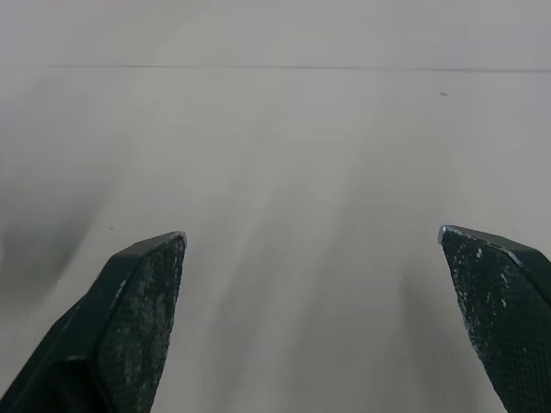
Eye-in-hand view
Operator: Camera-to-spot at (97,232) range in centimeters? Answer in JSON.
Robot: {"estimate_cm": 18.5}
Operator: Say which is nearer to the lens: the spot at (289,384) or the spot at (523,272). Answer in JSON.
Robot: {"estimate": "spot at (523,272)"}
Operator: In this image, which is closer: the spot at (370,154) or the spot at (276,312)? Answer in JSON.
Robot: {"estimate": "spot at (276,312)"}
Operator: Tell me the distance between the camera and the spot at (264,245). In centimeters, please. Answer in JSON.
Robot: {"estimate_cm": 15.9}
